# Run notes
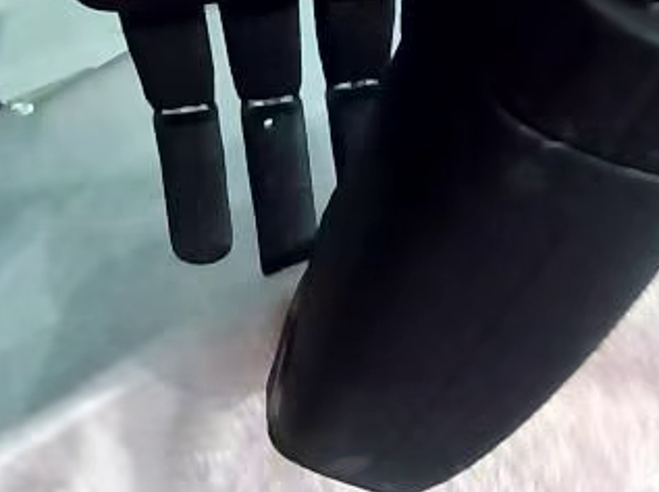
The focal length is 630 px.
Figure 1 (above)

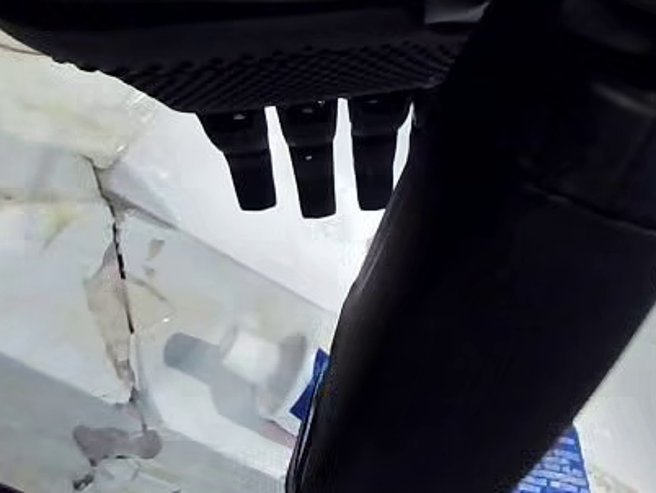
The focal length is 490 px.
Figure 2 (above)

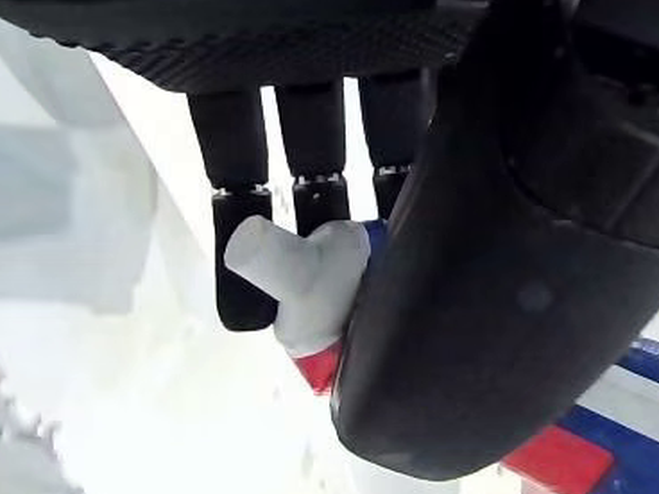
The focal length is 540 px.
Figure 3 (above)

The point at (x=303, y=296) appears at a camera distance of 4.0 in.
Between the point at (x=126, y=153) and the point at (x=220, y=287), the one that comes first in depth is the point at (x=220, y=287).
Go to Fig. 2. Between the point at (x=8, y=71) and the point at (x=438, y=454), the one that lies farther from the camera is the point at (x=8, y=71).
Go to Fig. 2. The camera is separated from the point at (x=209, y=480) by 8.5 in.
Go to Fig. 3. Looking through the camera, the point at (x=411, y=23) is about 2.9 in away.
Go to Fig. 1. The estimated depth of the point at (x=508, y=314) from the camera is 2.6 in.
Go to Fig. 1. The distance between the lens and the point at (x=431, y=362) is 2.9 in.
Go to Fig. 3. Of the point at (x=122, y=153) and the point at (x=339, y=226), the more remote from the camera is the point at (x=122, y=153).
